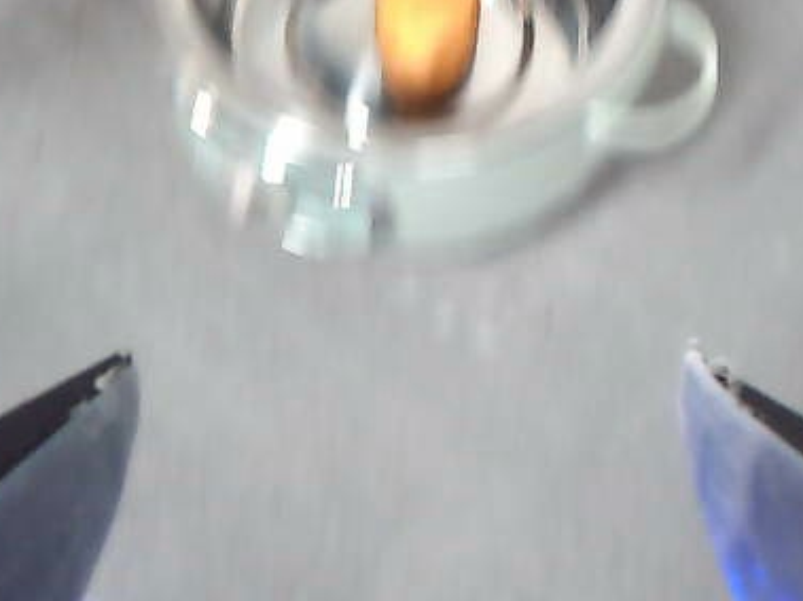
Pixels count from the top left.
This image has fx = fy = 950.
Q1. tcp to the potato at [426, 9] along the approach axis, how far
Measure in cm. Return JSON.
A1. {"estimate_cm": 33.6}

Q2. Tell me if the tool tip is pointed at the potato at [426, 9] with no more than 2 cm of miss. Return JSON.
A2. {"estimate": true}

